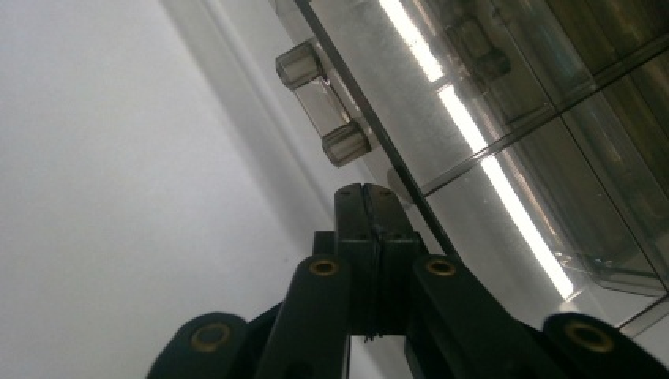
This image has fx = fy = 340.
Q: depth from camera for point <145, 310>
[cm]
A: 12.4 centimetres
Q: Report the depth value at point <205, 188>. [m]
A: 0.131 metres
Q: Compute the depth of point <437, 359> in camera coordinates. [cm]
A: 6.3 centimetres
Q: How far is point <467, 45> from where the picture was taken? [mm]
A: 140 millimetres
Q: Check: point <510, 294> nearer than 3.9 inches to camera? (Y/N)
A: N
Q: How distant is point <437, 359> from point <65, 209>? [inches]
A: 5.3 inches
